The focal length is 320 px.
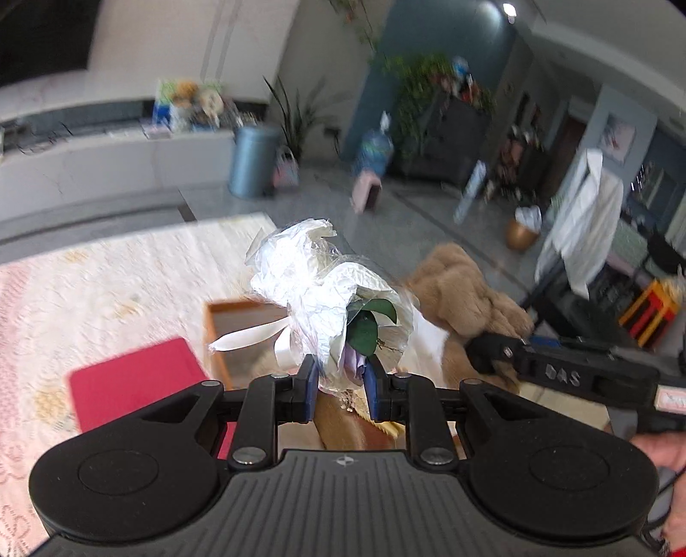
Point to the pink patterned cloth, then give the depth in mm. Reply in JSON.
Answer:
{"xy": [86, 291], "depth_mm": 355}

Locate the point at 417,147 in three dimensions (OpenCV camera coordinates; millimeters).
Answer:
(618, -1204, 2508)

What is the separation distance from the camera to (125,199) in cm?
131.7

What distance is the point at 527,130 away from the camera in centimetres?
406.4

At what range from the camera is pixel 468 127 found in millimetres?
2772

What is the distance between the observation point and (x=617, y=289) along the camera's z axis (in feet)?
6.537

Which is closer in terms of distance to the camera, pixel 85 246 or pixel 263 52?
pixel 85 246

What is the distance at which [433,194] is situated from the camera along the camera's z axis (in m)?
2.811

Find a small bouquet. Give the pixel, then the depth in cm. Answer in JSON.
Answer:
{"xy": [330, 296], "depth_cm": 13.4}

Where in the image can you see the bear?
(459, 287)

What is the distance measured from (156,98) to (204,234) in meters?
1.427

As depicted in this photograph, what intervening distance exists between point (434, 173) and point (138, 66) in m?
2.673

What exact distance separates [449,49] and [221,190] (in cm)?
244.7

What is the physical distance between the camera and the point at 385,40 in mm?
1892

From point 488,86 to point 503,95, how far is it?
474 millimetres

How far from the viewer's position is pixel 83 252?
409 mm

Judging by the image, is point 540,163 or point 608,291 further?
point 540,163

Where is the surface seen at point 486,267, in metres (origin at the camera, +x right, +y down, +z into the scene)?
(0.889, -0.128, 1.873)

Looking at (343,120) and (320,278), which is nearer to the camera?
(320,278)

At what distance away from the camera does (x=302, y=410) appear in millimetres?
97
